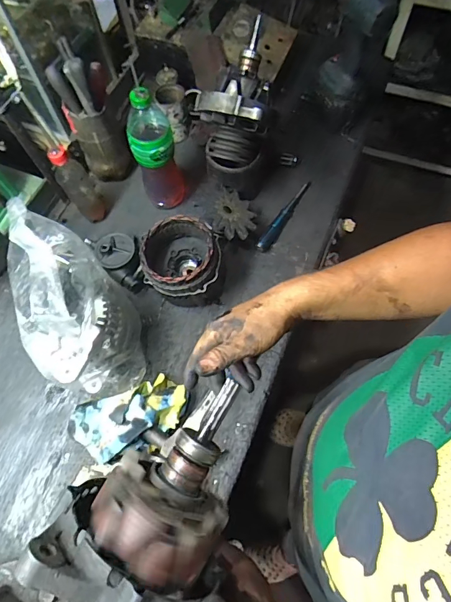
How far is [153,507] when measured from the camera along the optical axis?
0.308 metres

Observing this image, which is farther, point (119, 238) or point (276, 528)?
point (276, 528)

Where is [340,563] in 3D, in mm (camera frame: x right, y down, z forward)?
(96, 218, 340)

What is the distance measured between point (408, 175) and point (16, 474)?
181.3 cm

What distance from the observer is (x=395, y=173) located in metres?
1.775

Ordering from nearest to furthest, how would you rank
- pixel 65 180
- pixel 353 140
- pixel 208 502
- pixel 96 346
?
pixel 208 502, pixel 96 346, pixel 65 180, pixel 353 140

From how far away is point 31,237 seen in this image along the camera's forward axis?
0.547 meters

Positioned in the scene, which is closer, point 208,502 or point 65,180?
point 208,502

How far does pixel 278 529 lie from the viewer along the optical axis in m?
1.319

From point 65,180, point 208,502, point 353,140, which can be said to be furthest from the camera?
point 353,140

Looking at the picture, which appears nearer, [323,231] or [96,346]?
[96,346]

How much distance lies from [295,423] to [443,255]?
1083mm

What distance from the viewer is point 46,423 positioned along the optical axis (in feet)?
2.328

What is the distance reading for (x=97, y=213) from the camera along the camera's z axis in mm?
847

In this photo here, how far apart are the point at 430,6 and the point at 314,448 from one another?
141.7 cm

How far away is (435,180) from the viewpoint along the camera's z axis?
1756mm

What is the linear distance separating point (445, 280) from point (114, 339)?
465 mm

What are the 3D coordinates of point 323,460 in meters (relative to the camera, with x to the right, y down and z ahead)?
(0.095, 0.156, 0.397)

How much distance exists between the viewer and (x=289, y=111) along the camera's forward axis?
934mm

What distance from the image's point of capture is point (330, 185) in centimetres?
86.8

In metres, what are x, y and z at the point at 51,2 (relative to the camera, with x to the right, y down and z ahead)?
(-0.371, -0.636, 0.833)

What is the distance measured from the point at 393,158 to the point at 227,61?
43.82 inches

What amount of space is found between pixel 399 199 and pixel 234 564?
5.918ft
